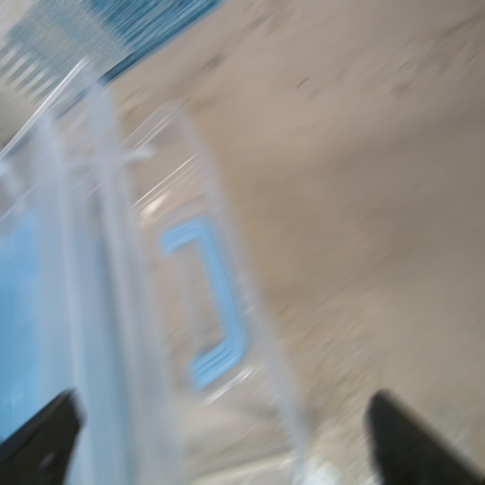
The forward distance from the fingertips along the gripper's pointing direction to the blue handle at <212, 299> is 0.14 m.
